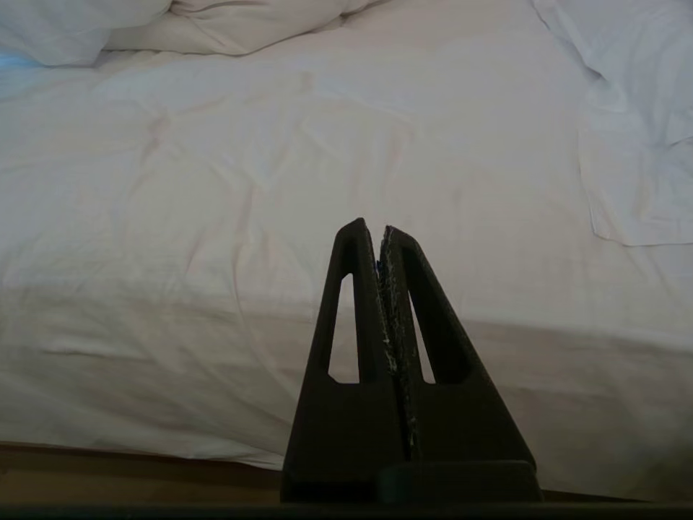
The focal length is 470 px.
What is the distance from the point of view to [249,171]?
0.45 meters

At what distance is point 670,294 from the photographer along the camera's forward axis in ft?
1.11

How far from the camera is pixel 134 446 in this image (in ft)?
1.59

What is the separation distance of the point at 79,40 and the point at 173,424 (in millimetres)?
543

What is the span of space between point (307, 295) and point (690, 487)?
36.9 centimetres

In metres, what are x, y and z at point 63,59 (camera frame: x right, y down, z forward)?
(-0.403, -0.284, 0.658)

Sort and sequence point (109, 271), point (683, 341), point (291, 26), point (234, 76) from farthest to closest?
point (291, 26) → point (234, 76) → point (109, 271) → point (683, 341)

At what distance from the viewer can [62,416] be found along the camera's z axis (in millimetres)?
463

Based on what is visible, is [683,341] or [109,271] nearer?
[683,341]

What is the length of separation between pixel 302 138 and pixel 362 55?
251 millimetres

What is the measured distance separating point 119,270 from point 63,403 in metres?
0.17

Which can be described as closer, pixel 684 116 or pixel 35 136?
pixel 684 116

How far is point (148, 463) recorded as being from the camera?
0.57 metres

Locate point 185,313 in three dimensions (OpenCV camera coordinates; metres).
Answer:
(-0.130, 0.043, 0.375)

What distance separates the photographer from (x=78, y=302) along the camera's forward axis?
1.271ft

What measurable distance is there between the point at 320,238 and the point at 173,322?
137 mm

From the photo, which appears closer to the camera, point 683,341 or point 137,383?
point 683,341

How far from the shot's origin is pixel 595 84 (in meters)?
0.54

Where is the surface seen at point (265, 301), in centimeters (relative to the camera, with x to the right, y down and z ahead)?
(-6.4, 3.3, 36.3)

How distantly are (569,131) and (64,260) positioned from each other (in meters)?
0.48

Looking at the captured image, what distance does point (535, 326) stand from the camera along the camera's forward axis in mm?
338

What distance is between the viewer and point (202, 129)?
514 mm

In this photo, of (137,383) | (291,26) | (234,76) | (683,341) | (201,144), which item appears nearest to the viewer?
(683,341)
